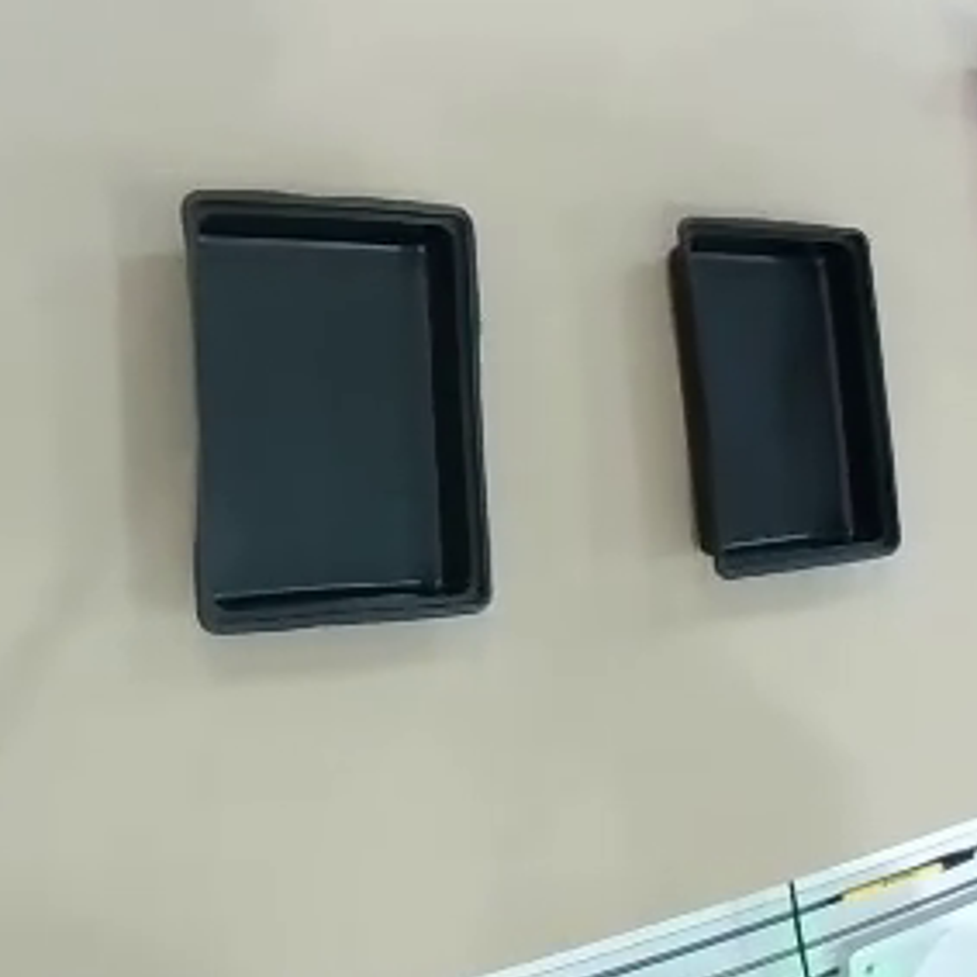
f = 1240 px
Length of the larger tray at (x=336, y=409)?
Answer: About 19.1 cm.
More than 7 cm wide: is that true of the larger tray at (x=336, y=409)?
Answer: Yes.
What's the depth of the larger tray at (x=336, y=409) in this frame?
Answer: About 56.3 cm.
